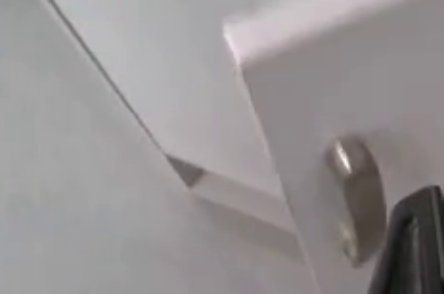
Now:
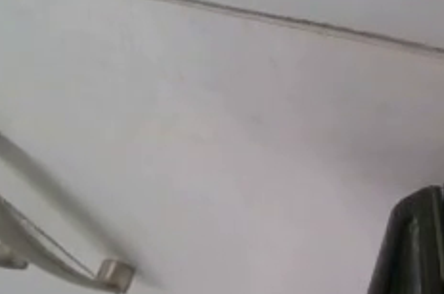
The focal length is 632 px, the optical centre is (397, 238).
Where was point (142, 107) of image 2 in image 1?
out of view
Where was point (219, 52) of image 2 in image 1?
out of view
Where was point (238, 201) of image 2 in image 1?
out of view
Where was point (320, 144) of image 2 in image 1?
out of view
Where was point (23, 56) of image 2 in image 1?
out of view
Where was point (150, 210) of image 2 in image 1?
out of view
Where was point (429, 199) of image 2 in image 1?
on the gripper
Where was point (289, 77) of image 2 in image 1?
out of view
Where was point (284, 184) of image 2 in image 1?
out of view
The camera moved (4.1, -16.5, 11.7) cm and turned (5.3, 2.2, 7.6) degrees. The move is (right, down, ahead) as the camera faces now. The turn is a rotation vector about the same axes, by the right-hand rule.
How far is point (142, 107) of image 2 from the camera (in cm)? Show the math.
Same point in image 1: out of view, so can't triangulate
Estimated depth ≈ 13.8 cm
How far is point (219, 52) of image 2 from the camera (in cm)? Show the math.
Same point in image 1: out of view, so can't triangulate
Estimated depth ≈ 11.5 cm
